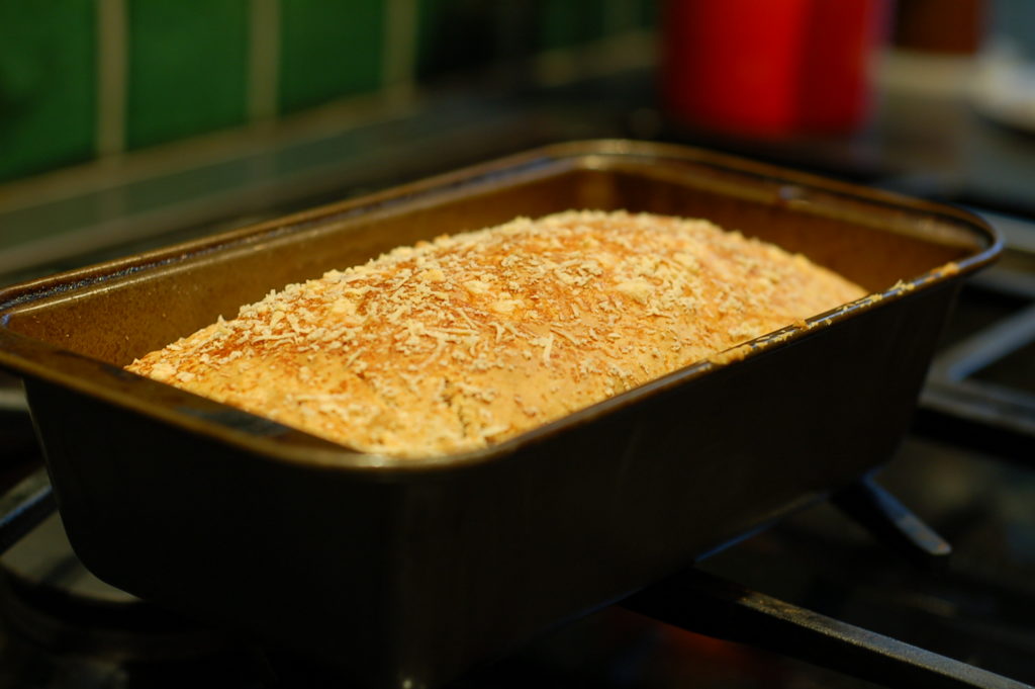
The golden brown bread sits 46.6 cm from the camera.
